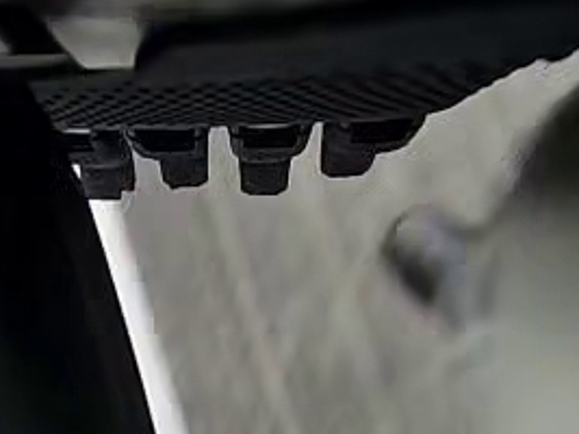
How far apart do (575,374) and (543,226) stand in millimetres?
19

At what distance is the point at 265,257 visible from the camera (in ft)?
2.31

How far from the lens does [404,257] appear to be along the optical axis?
2.228ft

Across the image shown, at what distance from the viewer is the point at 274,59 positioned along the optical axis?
0.231 feet

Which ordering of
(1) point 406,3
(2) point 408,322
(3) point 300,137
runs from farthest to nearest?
(2) point 408,322
(3) point 300,137
(1) point 406,3

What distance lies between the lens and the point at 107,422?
2.32 inches

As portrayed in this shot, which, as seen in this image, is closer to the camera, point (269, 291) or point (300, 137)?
point (300, 137)

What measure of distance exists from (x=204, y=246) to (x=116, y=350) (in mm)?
657

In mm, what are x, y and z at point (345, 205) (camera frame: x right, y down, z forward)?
(57, -10, 690)

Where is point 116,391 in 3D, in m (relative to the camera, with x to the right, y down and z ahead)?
(-0.017, 0.017, 0.061)

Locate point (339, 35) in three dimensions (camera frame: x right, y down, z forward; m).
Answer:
(0.005, -0.017, 0.068)

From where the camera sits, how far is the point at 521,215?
9.1 cm

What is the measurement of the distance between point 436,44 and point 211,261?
0.65m

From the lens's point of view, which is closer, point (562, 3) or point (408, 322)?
point (562, 3)

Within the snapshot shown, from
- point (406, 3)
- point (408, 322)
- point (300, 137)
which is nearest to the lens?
point (406, 3)

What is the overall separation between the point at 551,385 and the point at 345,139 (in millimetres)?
56

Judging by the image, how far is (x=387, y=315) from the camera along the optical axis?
2.235 feet

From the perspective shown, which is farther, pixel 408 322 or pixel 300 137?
pixel 408 322

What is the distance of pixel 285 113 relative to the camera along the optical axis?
89 mm

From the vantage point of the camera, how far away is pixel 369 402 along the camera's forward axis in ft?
2.24

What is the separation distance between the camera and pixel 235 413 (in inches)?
27.84

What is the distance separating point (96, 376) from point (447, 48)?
1.91 inches
